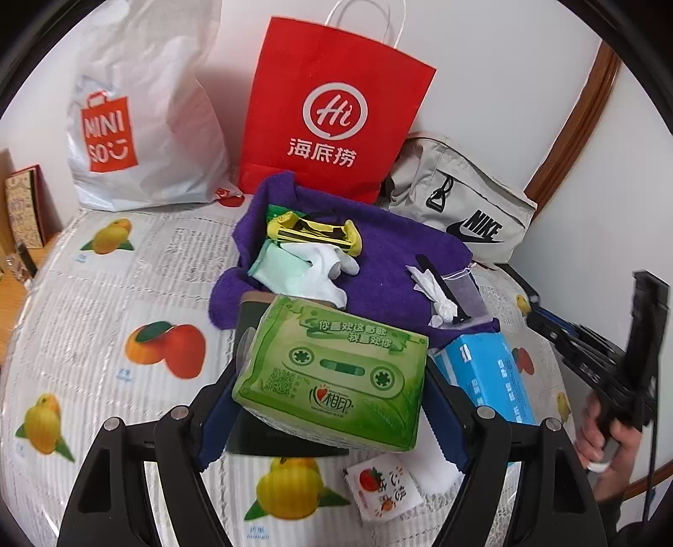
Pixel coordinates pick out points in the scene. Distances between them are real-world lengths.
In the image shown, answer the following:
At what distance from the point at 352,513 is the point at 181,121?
1.366 ft

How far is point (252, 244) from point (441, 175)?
0.32 metres

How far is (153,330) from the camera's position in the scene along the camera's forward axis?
20.2 cm

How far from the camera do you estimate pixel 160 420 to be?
0.06m

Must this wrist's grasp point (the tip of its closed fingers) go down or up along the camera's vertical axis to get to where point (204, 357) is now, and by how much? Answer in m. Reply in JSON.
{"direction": "down", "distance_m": 0.024}

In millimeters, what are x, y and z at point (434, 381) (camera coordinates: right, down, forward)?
(40, 35, 92)

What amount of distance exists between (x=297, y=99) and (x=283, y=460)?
0.39 m

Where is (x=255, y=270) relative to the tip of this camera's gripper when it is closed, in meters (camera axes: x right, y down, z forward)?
(-0.073, -0.056, 0.108)

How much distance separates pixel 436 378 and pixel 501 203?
0.47 metres

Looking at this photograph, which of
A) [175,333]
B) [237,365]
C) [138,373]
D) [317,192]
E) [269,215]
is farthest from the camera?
[317,192]

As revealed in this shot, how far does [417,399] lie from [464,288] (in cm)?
30.7

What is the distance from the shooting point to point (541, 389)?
31.8cm

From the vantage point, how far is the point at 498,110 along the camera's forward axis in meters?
0.37

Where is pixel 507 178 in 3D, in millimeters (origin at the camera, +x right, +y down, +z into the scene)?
(469, -304, 523)

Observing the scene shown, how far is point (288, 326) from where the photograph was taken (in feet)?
0.35

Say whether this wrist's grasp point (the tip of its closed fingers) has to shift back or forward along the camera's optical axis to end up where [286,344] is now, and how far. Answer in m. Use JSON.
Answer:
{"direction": "back", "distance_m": 0.031}

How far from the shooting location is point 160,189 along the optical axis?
0.26m

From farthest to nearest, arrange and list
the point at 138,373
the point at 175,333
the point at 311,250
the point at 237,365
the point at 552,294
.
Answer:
the point at 552,294
the point at 311,250
the point at 175,333
the point at 138,373
the point at 237,365

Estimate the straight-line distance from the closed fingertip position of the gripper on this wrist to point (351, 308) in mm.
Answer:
161

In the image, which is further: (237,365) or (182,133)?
(182,133)

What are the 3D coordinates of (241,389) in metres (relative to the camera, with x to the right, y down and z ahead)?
(-0.033, 0.036, 0.087)

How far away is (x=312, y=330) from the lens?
0.10 metres

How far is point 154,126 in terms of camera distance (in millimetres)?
176

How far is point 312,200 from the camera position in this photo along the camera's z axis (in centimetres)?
35.8

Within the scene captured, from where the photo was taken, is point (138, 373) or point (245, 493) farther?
point (138, 373)

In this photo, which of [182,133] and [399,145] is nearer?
[182,133]

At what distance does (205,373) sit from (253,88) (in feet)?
1.08
